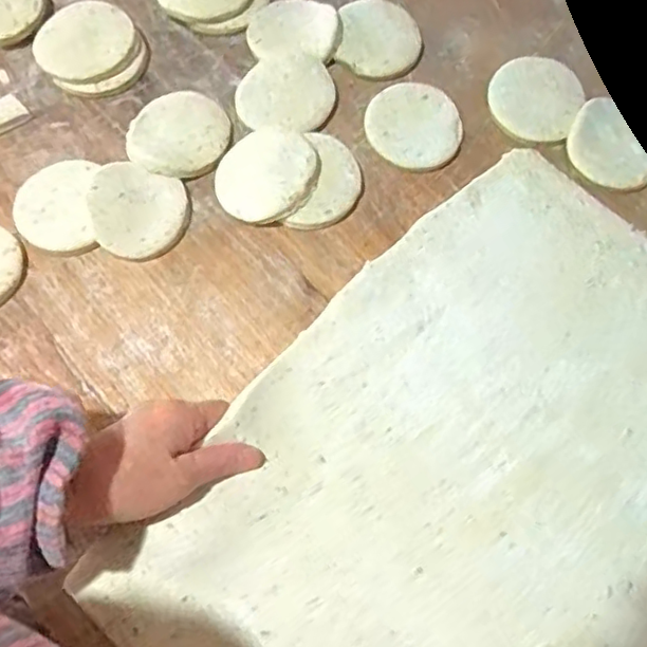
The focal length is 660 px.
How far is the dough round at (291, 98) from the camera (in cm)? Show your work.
Edges: (234, 95), (337, 95)
Actual size ≈ 8.1 cm
Apparent size = 337 - 234 = 103 px
Distance = focal length * actual size / apparent size = 660 * 8.1 / 103 = 51.9 cm
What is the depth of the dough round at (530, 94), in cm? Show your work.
Edges: (487, 99), (585, 99)
Actual size ≈ 7.8 cm
Apparent size = 585 - 487 = 98 px
Distance = focal length * actual size / apparent size = 660 * 7.8 / 98 = 52.5 cm
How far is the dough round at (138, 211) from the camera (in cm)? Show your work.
Edges: (88, 209), (191, 209)
Actual size ≈ 7.6 cm
Apparent size = 191 - 88 = 103 px
Distance = focal length * actual size / apparent size = 660 * 7.6 / 103 = 48.7 cm
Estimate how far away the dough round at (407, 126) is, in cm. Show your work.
Edges: (363, 127), (463, 127)
Actual size ≈ 7.8 cm
Apparent size = 463 - 363 = 100 px
Distance = focal length * actual size / apparent size = 660 * 7.8 / 100 = 51.5 cm
